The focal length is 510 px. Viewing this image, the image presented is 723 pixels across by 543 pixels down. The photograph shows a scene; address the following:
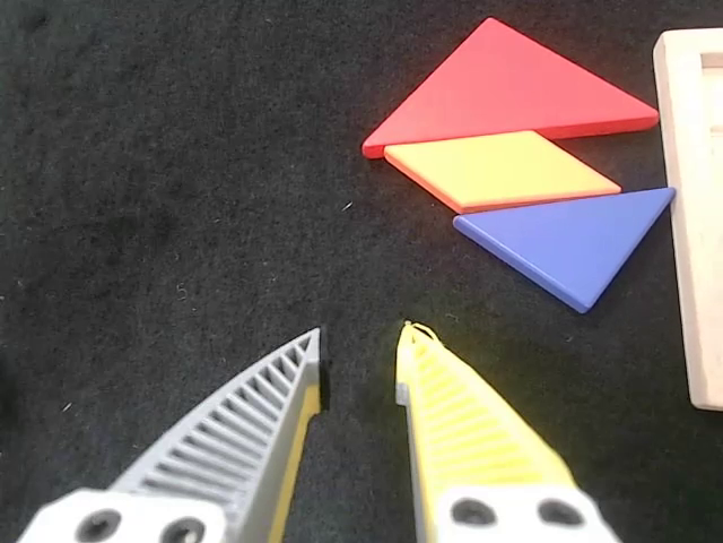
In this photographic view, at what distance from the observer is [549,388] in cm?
14.7

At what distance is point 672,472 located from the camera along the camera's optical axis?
13.6 cm

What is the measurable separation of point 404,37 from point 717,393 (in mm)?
152

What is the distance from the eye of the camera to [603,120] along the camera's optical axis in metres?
0.166

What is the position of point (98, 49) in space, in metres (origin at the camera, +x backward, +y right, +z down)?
(-0.212, -0.103, -0.088)

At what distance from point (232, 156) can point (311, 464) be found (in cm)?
10.8

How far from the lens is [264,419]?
0.102m

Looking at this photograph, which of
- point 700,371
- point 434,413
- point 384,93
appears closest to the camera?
point 434,413

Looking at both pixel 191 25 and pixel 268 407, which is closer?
pixel 268 407

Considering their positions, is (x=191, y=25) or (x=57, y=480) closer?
(x=57, y=480)

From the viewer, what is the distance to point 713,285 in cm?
14.7

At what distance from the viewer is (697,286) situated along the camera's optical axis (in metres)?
0.147

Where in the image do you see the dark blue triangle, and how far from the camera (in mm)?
(571,238), 153 mm

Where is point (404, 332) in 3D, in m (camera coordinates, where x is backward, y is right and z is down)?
(-0.148, 0.016, 0.019)

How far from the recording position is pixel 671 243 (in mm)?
155

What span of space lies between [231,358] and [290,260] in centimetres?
3.6

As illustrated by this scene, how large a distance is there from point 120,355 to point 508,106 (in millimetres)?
152

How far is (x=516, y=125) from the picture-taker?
0.169 meters
